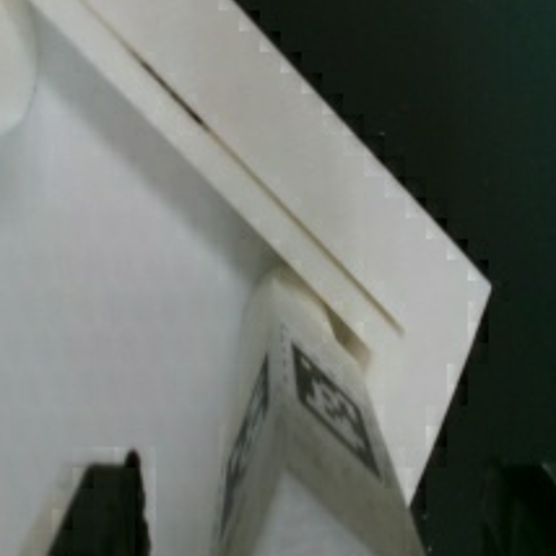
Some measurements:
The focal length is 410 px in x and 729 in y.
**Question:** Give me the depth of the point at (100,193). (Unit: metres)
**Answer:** about 0.144 metres

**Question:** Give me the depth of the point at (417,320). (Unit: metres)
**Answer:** about 0.129 metres

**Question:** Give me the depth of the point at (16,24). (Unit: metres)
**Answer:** about 0.123 metres

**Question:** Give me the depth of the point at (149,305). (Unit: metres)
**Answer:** about 0.150 metres

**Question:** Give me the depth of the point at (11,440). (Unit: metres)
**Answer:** about 0.154 metres

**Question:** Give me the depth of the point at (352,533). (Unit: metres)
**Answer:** about 0.062 metres

